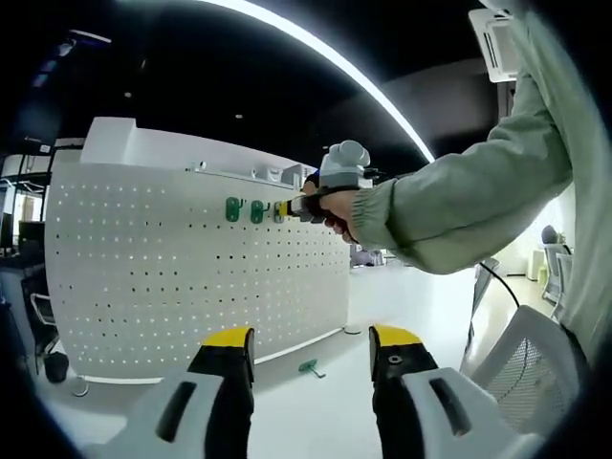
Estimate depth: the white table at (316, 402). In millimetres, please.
240 millimetres
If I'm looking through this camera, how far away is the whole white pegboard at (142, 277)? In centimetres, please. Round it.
23 centimetres
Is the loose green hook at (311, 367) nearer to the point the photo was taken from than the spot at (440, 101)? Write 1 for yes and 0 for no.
1
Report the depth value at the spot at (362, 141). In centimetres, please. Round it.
330 centimetres
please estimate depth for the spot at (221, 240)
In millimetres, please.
326 millimetres
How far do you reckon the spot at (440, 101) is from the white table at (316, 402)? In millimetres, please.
3353 millimetres
